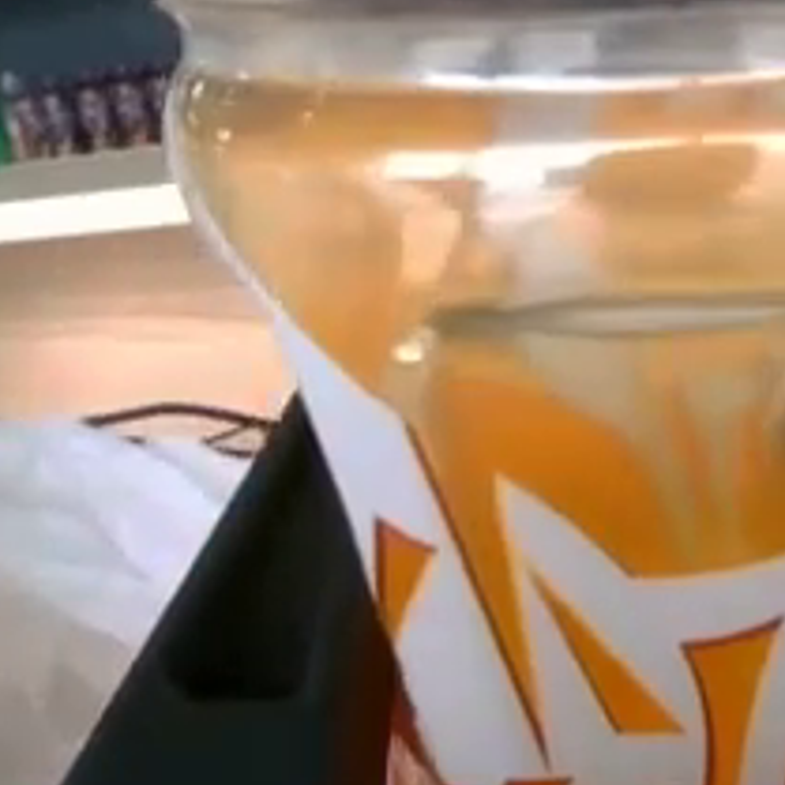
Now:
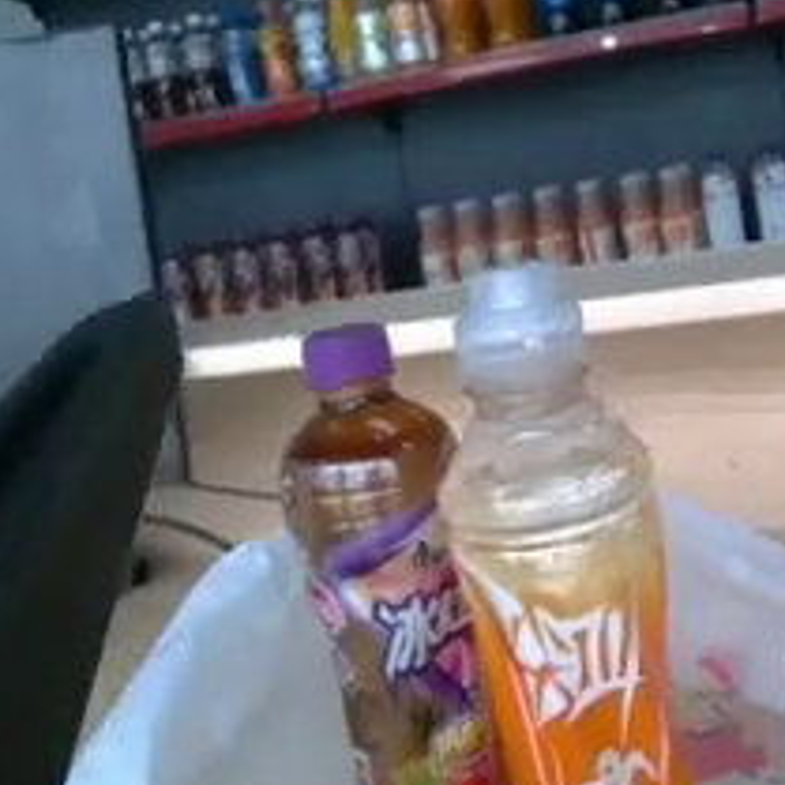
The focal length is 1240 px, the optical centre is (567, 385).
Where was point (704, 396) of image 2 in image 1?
hidden
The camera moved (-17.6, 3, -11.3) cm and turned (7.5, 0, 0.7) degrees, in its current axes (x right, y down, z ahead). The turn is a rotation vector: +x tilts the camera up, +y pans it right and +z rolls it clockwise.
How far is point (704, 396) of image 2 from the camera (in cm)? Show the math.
Same point in image 1: hidden, so can't triangulate
Estimated depth ≈ 74.5 cm
